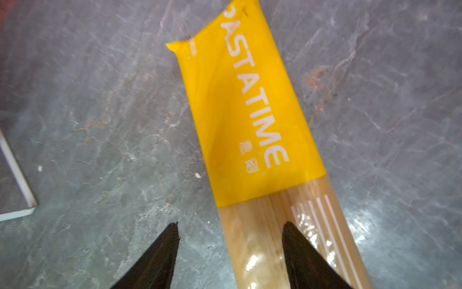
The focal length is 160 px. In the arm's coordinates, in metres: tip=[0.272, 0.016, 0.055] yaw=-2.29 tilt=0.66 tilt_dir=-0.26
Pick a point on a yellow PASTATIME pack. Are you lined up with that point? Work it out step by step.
Yellow PASTATIME pack: at (262, 158)
Going straight down, the gripper lands at: (237, 218)
Error right in the image ≈ 0.020 m
Error up in the image ≈ 0.041 m
Image right, in the arm's axes = (cos(yaw), sin(yaw)) = (cos(-2.29), sin(-2.29)) = (-0.659, -0.752)
Image up, in the arm's axes = (-sin(yaw), cos(yaw)) = (0.752, -0.659)
Move = error right · image right + error up · image up = 0.020 · (-0.659, -0.752) + 0.041 · (0.752, -0.659) = (0.018, -0.042) m
New position = tip + move = (0.272, 0.016) + (0.018, -0.042) = (0.290, -0.026) m
Distance to move = √(0.018² + (-0.042)²) = 0.046 m
Lined up (within 0.02 m)? 0.046 ≥ 0.02, so no
